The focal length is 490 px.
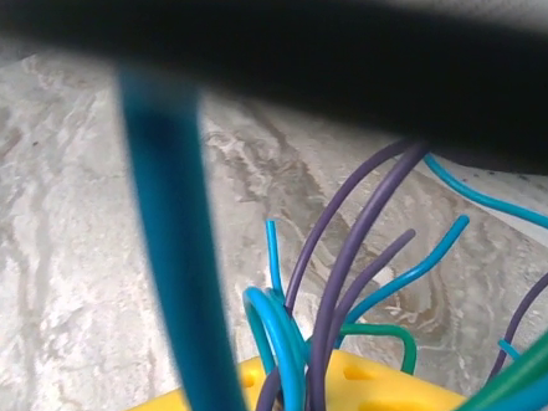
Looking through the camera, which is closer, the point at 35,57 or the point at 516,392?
the point at 516,392

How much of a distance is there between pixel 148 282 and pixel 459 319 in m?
0.223

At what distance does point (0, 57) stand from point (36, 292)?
43.6 centimetres

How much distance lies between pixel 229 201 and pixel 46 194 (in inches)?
6.84

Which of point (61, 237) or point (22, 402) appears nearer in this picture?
point (22, 402)

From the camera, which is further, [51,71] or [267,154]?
[51,71]

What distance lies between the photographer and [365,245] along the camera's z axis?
363 millimetres

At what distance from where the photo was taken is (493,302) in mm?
320

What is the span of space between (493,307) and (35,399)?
1.007 feet

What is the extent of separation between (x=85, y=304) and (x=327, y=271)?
7.12 inches

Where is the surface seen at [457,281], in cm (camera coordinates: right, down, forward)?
(12.8, 5.3, 33.4)

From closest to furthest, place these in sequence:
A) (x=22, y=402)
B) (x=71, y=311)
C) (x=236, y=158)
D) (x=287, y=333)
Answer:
(x=287, y=333), (x=22, y=402), (x=71, y=311), (x=236, y=158)

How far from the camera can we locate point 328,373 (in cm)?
8.2

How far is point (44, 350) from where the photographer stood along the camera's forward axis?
0.345 m

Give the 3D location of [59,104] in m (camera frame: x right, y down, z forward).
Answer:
(-0.237, -0.112, 0.540)

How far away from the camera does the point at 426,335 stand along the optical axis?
0.312 meters

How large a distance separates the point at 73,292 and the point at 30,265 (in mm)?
53

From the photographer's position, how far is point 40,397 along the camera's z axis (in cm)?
32.3

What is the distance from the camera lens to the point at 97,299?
36.6 centimetres

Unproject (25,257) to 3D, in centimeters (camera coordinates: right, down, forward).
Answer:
(-20.2, 4.2, 40.2)

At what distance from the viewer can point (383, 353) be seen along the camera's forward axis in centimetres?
30.9

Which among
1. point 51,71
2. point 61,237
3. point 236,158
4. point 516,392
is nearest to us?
point 516,392

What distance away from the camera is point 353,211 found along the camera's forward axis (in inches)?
15.26
